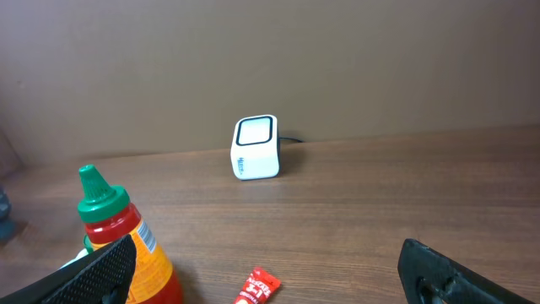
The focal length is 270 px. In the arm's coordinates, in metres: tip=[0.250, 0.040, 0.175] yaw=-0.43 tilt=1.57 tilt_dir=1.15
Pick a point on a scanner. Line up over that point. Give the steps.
Scanner: at (255, 148)
Spot straight below the gripper: below the image
Offset right in the image ~ -0.050 m
Offset up in the image ~ 0.391 m
Image right, in the arm's axes = (cos(yaw), sin(yaw)) = (cos(-0.43), sin(-0.43)) = (0.909, -0.417)
Image up, in the arm's axes = (-sin(yaw), cos(yaw)) = (0.417, 0.909)
Move = offset right * image right + offset up * image up = -0.050 * (0.909, -0.417) + 0.391 * (0.417, 0.909) = (0.118, 0.376) m
Target = tip + move = (0.250, 0.040) + (0.118, 0.376) = (0.368, 0.416) m
Distance to move = sqrt(0.118**2 + 0.376**2) = 0.394 m
Lined up already (within 0.02 m)? 0.394 >= 0.02, so no
